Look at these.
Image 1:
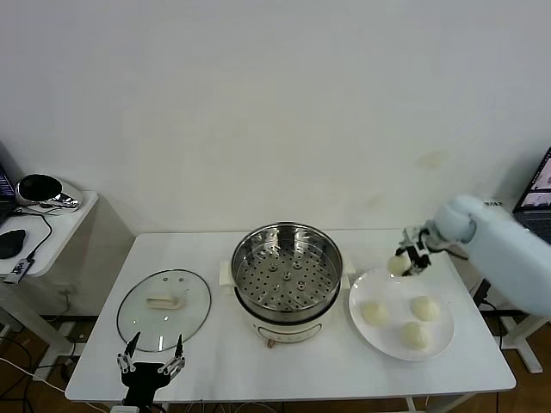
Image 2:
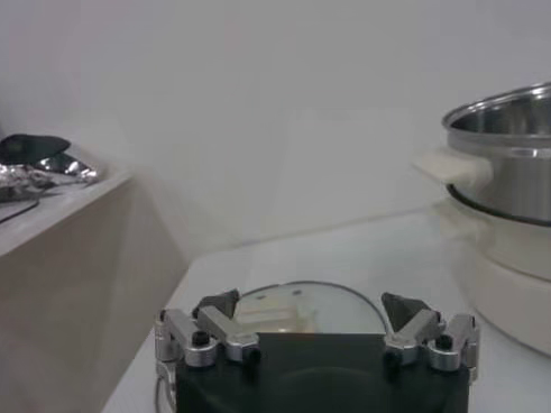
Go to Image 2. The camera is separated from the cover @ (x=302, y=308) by 51.1 cm.
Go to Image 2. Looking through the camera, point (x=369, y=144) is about 67.2 cm away.
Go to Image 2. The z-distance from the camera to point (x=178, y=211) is 75.6 cm.
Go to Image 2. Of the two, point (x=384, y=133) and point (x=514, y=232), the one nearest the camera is point (x=514, y=232).
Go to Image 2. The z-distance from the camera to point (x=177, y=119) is 69.6 cm.
